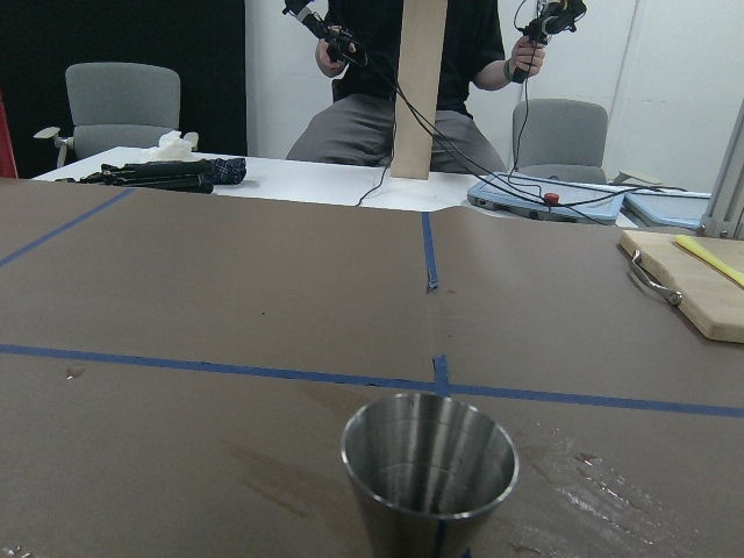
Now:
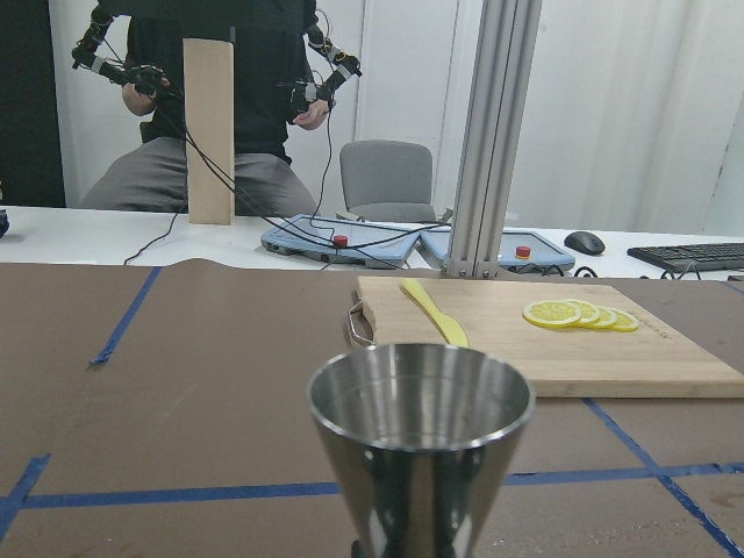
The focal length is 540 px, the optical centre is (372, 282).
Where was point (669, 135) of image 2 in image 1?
out of view
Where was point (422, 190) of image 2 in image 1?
[594, 152]
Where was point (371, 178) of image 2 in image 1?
[542, 138]
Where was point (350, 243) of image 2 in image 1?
[561, 201]
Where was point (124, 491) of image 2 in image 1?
[523, 389]
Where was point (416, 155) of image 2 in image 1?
[592, 115]
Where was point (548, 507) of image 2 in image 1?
out of view
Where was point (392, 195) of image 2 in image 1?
[561, 157]
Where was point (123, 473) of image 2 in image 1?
[513, 376]
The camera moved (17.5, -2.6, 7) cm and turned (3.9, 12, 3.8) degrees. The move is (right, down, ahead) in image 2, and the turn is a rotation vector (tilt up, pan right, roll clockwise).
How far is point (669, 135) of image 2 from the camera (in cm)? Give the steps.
Match in image 1: out of view, so can't triangulate
Depth ~ 238.7 cm
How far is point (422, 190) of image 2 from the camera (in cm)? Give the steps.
Match in image 1: (594, 152)
Lens distortion: small
Without the rotation = (594, 152) rotated by (-3.9, -12, -3.8) degrees = (461, 187)
Shift in x = 461 - 422 = 39 px
Pixels from centre = 461 - 372 = 89 px
Depth = (focal length * move right - pixels from centre * move ahead) / shift = (540 * 17.5 - 89 * 7) / 39 = (9450 - 623) / 39 = 8827 / 39 = 226.3 cm
